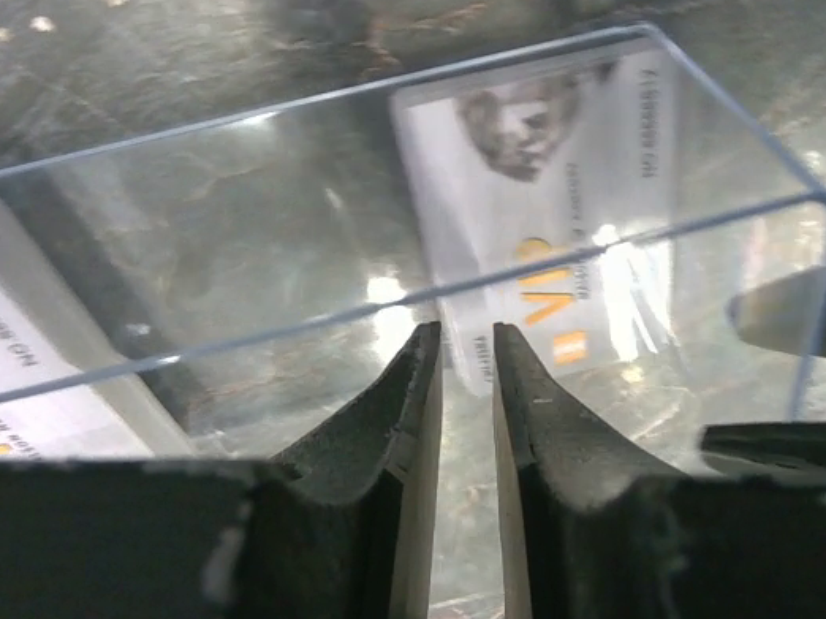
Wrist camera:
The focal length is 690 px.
The z-distance from the camera to the silvery VIP credit card at [537, 140] is 13.8 cm.
The silvery VIP credit card at [537, 140] lies to the gripper's right.
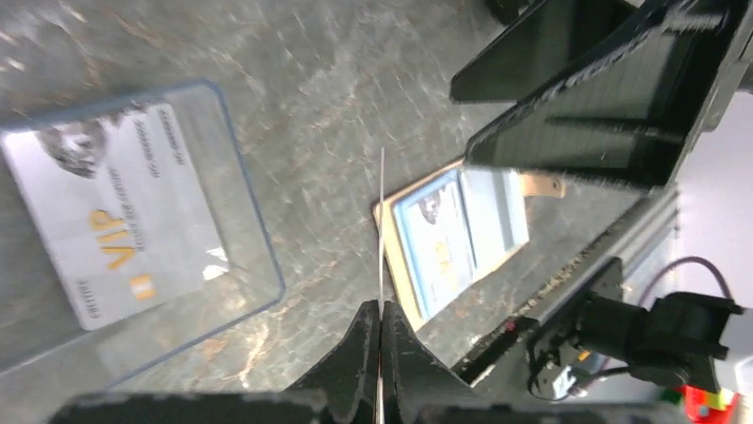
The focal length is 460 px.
The z-distance from the camera to the silvery VIP credit card at [102, 169] is 20.1 cm.
The silvery VIP credit card at [102, 169] lies to the gripper's left.
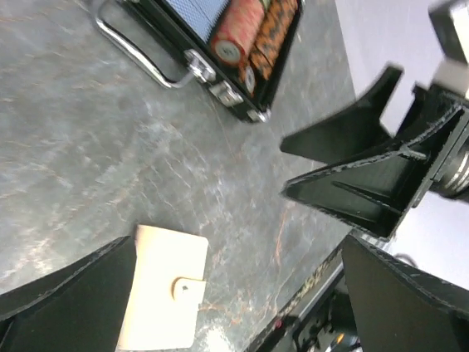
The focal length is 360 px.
The z-distance from the camera to the card holder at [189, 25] is 31.9 cm.
The card holder lies to the gripper's left.
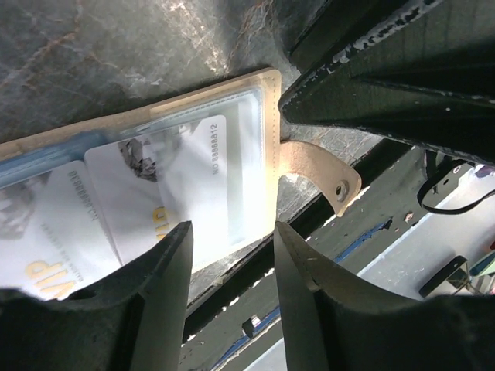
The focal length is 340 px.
The z-distance from the camera to the silvery VIP credit card at [160, 170] is 13.8 cm.
The silvery VIP credit card at [160, 170] lies to the gripper's left.
